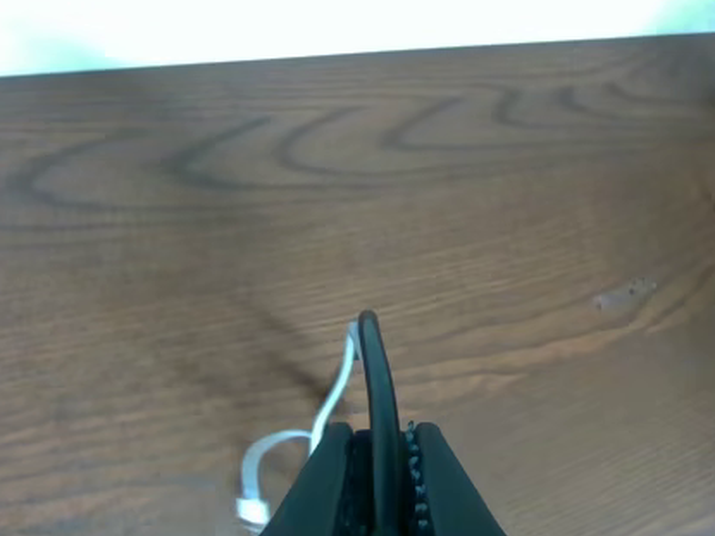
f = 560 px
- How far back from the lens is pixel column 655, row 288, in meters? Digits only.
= 0.556
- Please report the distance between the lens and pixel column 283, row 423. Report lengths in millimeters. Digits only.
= 424
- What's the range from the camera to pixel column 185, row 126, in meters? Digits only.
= 0.492
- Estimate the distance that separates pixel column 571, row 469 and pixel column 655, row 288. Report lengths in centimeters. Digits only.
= 21.4
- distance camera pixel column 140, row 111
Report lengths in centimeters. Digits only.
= 48.7
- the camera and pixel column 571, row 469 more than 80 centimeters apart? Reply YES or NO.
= NO
